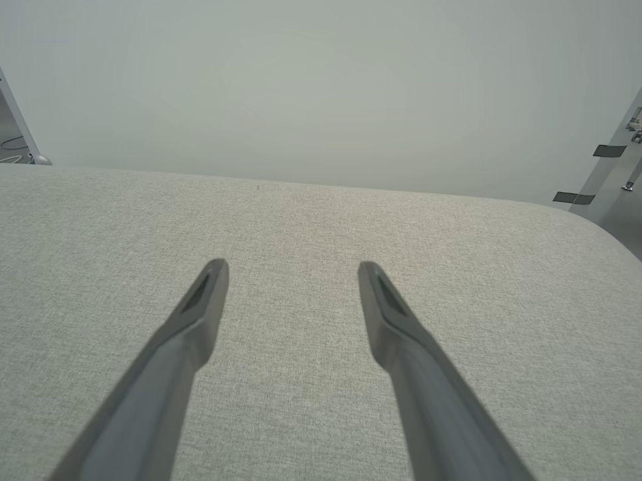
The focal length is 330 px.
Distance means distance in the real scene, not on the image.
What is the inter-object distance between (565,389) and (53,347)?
362 millimetres

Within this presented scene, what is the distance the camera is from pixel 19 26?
1.778ft

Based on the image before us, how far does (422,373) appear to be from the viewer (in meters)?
0.073

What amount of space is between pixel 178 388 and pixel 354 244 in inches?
11.18

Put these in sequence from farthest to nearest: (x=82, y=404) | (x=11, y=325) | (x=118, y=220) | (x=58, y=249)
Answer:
(x=118, y=220) > (x=58, y=249) > (x=11, y=325) > (x=82, y=404)

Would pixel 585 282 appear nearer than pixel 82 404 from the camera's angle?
No

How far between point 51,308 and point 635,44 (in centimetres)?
78.3

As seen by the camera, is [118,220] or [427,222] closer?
[118,220]

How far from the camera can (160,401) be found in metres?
0.061

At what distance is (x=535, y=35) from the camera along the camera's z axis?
1.621 ft

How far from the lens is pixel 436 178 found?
648 mm

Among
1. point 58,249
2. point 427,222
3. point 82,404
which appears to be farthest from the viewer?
point 427,222

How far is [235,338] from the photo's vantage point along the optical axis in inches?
9.39

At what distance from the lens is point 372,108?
1.903 ft

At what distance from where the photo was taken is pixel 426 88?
1.812 feet

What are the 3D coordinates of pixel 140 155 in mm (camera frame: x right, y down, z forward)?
(-405, -191, 692)

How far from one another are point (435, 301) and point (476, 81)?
0.419 m

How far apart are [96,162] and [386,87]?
665 millimetres

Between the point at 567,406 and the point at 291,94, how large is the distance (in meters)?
0.551

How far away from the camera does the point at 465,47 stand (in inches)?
20.13

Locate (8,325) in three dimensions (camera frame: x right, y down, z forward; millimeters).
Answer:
(-243, 67, 224)

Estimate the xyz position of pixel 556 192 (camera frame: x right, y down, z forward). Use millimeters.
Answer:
(427, -89, 640)

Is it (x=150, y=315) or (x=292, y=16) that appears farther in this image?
(x=292, y=16)
